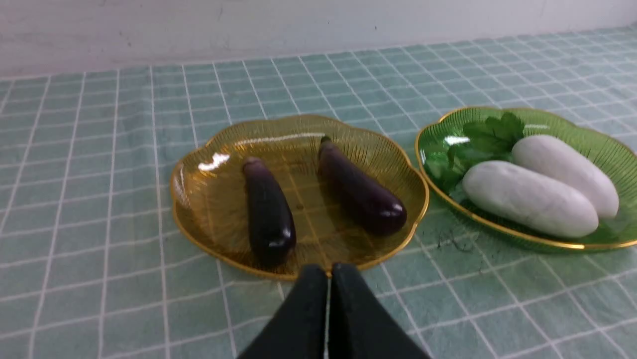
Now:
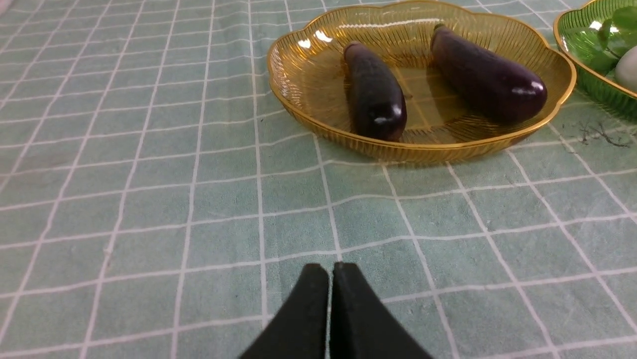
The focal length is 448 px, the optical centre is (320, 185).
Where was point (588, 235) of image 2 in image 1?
[438, 339]
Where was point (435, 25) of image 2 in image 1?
[321, 138]
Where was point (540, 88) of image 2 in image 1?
[400, 209]
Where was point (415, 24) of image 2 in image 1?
[305, 137]
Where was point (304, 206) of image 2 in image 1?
[208, 332]
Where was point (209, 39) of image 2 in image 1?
[113, 144]
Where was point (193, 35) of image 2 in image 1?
[97, 140]
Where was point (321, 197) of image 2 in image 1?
[223, 320]
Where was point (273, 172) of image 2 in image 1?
[178, 297]
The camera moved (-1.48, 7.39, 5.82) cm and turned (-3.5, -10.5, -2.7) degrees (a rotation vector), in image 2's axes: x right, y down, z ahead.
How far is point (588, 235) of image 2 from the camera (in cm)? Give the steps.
Match in image 1: (438, 339)
Lens distortion: small
Without the rotation = (438, 339) rotated by (3.5, 10.5, 2.7) degrees = (521, 326)
Disparity in y = 326 - 235 = 91 px
Pixels from centre = 326 - 185 = 141 px
Depth = (focal length * move down - pixels from centre * move ahead) / disparity = (448 * 7.39 - 141 * 5.82) / 91 = (3310.72 - 820.62) / 91 = 2490.1 / 91 = 27.4 cm
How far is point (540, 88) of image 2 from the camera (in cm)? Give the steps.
Match in image 1: (400, 209)
Lens distortion: small
Without the rotation = (400, 209) rotated by (3.5, 10.5, 2.7) degrees = (488, 188)
Disparity in y = 188 - 88 = 100 px
Pixels from centre = 188 - 185 = 3 px
Depth = (focal length * move down - pixels from centre * move ahead) / disparity = (448 * 7.39 - 3 * 5.82) / 100 = (3310.72 - 17.46) / 100 = 3293.26 / 100 = 32.9 cm
